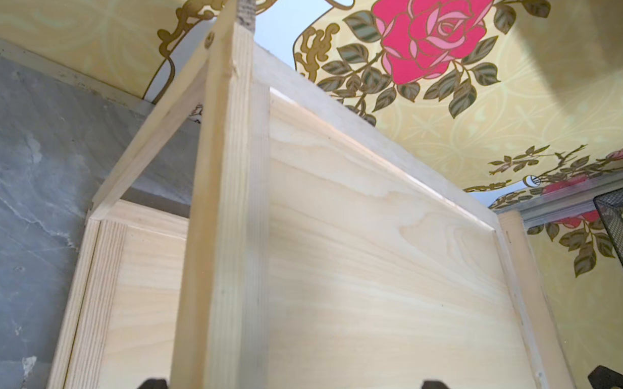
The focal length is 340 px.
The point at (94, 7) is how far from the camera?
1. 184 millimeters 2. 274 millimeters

2.

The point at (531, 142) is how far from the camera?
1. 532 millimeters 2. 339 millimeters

1.

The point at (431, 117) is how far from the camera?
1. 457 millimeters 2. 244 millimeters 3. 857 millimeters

1.

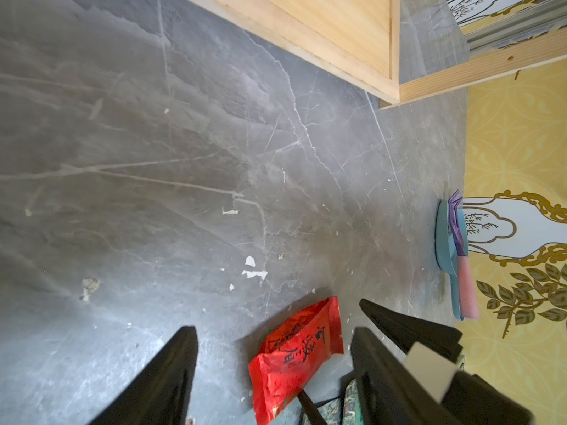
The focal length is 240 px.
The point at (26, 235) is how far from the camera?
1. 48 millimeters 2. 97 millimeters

2.

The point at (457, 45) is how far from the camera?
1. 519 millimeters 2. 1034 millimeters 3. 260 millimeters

1.

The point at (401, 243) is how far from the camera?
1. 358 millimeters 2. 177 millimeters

1.

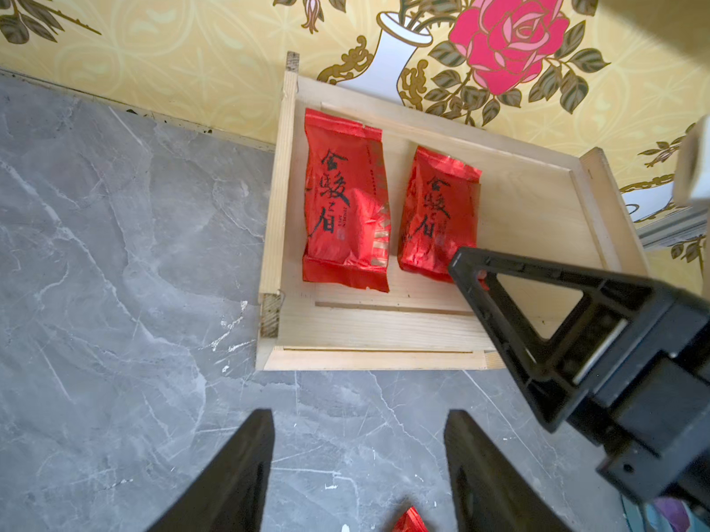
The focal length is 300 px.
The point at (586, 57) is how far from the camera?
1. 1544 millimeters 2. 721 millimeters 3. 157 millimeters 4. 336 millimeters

4.

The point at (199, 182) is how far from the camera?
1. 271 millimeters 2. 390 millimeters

2.

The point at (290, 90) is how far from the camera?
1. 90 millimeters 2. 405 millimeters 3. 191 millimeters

3.

